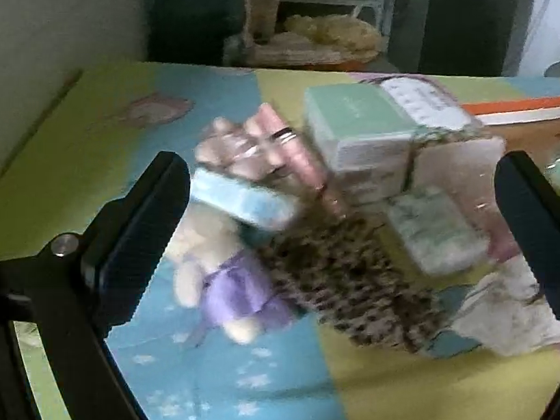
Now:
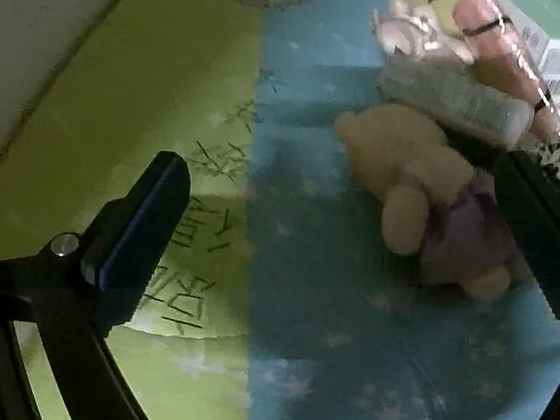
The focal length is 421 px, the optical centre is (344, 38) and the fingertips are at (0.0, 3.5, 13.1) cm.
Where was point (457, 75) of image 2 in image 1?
[242, 180]
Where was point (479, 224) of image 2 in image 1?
[229, 287]
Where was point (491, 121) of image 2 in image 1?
[263, 214]
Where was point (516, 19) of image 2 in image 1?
[316, 124]
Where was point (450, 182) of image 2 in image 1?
[217, 260]
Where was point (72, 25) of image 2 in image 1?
out of view
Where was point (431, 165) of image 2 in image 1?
[208, 246]
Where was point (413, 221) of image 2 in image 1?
[190, 285]
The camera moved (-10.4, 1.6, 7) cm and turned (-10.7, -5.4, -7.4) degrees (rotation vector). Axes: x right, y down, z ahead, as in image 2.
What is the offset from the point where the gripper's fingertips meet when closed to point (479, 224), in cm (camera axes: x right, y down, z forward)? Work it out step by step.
Same point in image 1: (229, 287)
Lens distortion: too large to triangulate
Depth by eye ≈ 14.2 cm
Right of the camera ≈ 5.1 cm
Down from the camera ≈ 7.0 cm
Offset = (right, down, depth) - fingertips = (5.1, 7.0, 14.2) - (0.0, 3.5, 13.1) = (5.1, 3.5, 1.1) cm
Between the fingers? no
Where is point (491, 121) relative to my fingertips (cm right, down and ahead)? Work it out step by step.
Same point in image 1: (263, 214)
Lens distortion: too large to triangulate
Depth by eye ≈ 18.3 cm
Right of the camera ≈ 6.8 cm
Down from the camera ≈ 3.8 cm
Offset = (right, down, depth) - fingertips = (6.8, 3.8, 18.3) - (0.0, 3.5, 13.1) = (6.8, 0.3, 5.2) cm
Between the fingers? no
